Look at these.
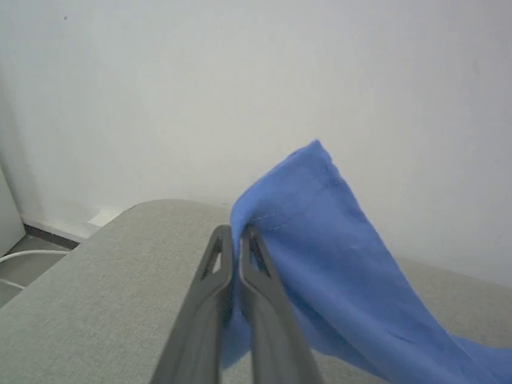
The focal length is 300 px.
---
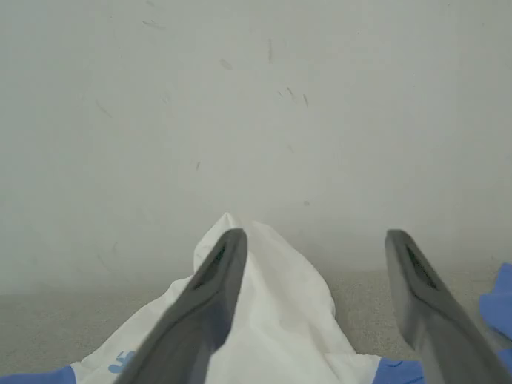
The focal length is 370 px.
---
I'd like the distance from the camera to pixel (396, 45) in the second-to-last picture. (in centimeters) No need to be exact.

Roughly 39 cm.

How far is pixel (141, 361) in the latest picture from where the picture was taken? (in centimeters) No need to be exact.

7 cm.

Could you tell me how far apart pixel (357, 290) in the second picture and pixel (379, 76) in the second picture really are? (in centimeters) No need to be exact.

It's about 26 cm.

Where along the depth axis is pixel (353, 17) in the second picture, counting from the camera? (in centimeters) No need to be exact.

42 cm.

